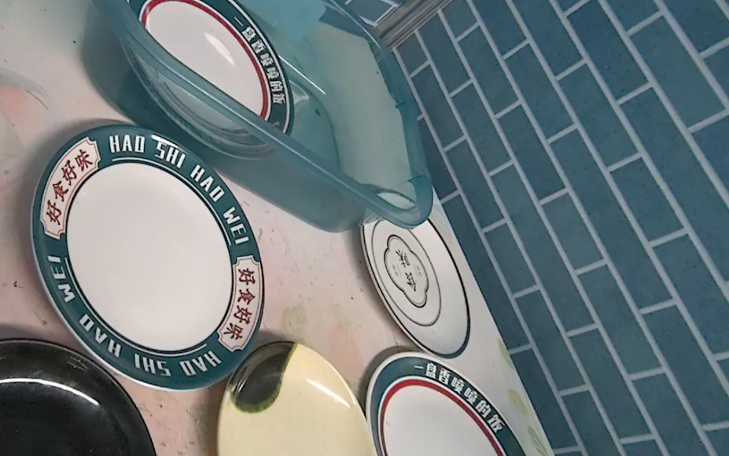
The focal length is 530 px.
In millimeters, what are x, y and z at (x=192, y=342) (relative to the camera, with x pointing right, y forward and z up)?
(-117, 340, -73)

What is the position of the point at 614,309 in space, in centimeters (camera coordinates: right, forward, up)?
(28.6, 75.2, -9.2)

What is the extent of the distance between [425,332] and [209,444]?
313mm

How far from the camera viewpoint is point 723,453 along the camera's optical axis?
0.703m

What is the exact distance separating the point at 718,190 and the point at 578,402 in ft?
0.917

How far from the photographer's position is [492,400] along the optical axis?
0.659 m

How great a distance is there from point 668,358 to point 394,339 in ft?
1.167

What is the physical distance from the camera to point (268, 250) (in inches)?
17.76

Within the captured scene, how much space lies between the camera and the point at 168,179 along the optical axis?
380mm

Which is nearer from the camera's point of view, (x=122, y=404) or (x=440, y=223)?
(x=122, y=404)

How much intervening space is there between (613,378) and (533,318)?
105 millimetres

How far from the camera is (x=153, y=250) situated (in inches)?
13.74

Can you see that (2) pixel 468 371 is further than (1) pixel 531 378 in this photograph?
No

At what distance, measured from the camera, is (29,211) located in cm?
28.5

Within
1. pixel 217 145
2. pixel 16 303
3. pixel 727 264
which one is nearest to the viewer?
pixel 16 303

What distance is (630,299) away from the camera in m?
0.743

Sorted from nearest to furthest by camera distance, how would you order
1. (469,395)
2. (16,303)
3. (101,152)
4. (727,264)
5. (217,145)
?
(16,303), (101,152), (217,145), (469,395), (727,264)

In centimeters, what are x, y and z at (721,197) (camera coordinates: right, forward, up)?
(36.6, 69.9, 3.2)

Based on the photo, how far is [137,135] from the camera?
1.181ft

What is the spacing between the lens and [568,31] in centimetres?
77.3

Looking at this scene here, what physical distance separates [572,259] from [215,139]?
1.749 ft

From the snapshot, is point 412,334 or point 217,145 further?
point 412,334

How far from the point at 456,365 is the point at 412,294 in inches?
3.37
